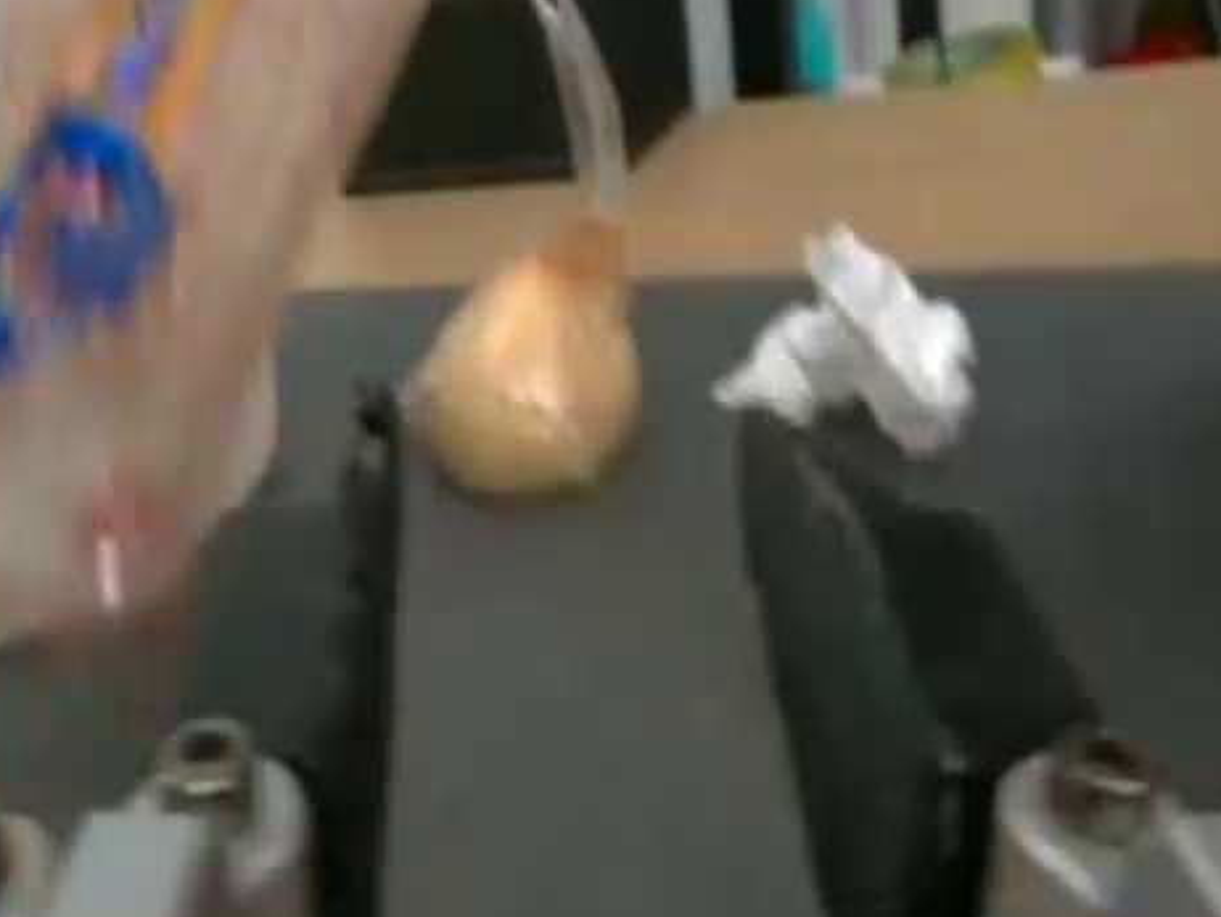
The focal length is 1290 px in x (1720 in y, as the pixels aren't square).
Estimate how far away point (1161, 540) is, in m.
0.358
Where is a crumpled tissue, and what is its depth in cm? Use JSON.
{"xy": [860, 334], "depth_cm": 41.1}
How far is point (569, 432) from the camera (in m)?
0.444
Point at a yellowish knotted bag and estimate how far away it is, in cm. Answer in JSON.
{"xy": [535, 376], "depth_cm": 44.4}
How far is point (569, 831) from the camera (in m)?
0.321
